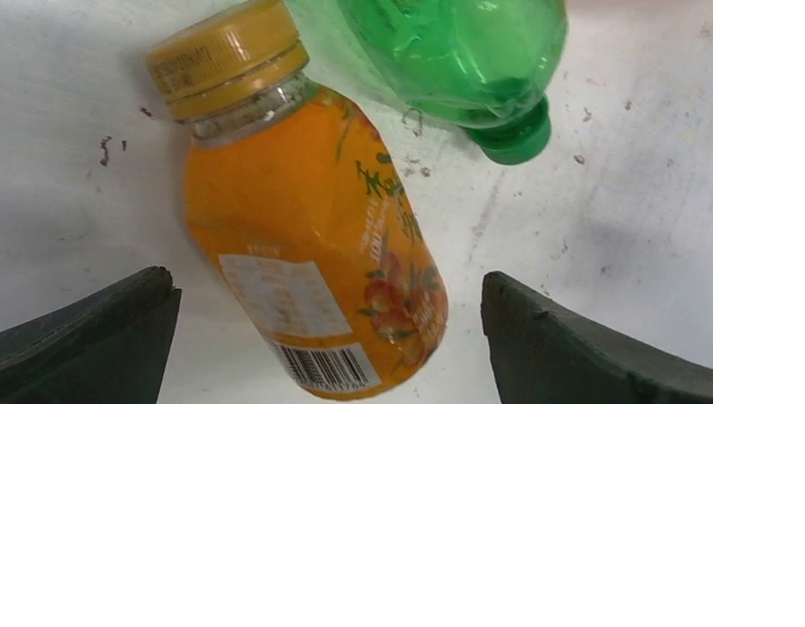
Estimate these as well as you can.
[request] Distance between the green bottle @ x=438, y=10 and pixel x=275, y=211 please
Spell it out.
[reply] three inches
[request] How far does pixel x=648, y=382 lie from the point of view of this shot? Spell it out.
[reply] three inches
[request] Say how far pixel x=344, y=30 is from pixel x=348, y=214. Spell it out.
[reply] three inches
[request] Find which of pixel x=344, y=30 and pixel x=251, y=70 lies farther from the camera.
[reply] pixel x=344, y=30
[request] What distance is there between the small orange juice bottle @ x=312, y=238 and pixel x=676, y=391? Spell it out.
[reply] three inches
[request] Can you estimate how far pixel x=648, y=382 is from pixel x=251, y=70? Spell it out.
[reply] four inches
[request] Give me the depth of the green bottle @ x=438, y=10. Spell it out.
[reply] six inches
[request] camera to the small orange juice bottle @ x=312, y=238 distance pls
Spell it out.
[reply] five inches
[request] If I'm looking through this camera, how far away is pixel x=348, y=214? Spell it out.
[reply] five inches
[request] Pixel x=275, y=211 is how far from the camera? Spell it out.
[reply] five inches
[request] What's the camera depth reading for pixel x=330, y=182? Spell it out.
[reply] five inches
